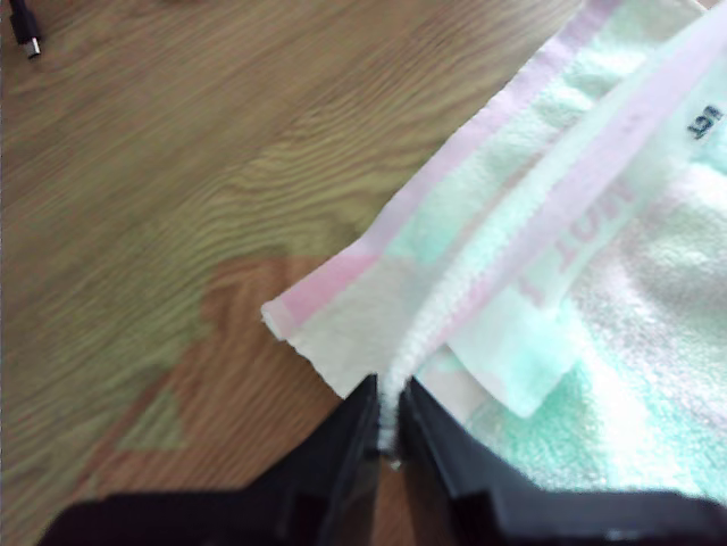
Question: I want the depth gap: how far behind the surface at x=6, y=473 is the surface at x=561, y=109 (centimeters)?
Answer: 3.2 cm

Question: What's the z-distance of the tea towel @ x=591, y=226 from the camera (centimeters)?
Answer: 19.3 cm

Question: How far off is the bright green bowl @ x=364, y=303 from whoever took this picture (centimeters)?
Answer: This photo doesn't show any bright green bowl.

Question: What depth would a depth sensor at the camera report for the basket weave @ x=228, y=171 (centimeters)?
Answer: No basket weave in view, so I can't say.

